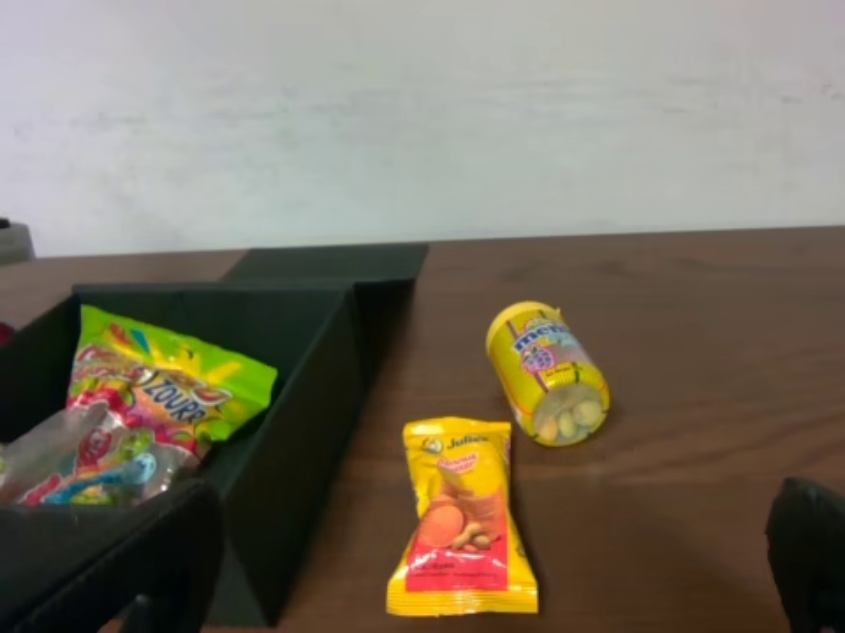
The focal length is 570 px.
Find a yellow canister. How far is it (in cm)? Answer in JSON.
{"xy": [553, 380], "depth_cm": 31.2}
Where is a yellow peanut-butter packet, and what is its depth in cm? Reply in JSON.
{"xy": [463, 574], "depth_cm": 24.9}
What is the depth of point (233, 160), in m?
0.587
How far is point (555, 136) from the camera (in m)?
0.561
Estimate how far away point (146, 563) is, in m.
0.077
